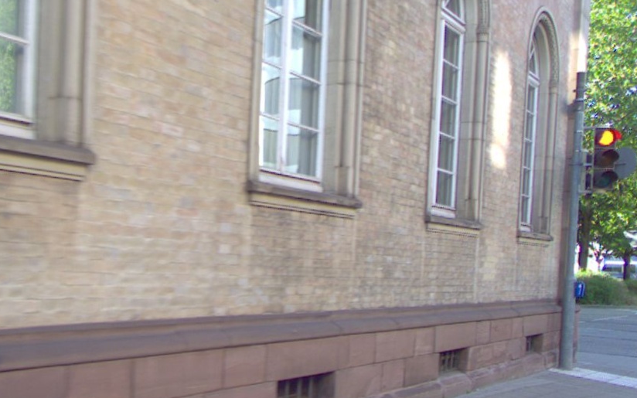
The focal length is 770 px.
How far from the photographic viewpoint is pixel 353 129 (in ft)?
20.8

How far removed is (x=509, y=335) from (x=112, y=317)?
22.0 feet

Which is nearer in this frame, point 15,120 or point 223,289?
point 15,120

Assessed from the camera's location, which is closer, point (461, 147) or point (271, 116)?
point (271, 116)

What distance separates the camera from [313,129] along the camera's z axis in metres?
6.34

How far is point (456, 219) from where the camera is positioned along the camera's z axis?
8.16m

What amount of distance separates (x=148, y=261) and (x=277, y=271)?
1362mm

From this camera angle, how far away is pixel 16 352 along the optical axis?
10.7 feet

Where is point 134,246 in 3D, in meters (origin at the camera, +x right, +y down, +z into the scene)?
(-0.99, 0.25, 4.09)

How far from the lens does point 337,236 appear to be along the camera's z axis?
20.0 feet

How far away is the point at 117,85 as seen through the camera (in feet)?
13.1

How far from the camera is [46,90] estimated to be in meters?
3.71

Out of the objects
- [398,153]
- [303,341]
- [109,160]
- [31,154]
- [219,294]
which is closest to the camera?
[31,154]

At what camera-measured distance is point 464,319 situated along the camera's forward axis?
8.30 metres

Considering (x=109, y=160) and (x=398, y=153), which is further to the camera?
(x=398, y=153)

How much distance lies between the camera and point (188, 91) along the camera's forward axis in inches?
178

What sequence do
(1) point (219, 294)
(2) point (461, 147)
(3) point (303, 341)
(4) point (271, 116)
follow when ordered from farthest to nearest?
1. (2) point (461, 147)
2. (4) point (271, 116)
3. (3) point (303, 341)
4. (1) point (219, 294)

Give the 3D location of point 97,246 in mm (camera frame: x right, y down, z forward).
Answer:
(-1130, 226, 3825)

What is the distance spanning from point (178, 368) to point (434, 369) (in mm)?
3934

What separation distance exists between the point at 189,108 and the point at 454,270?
4.51 m

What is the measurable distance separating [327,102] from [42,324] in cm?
346

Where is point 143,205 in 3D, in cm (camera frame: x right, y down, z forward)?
(-95, 3, 413)

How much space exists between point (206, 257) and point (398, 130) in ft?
9.56
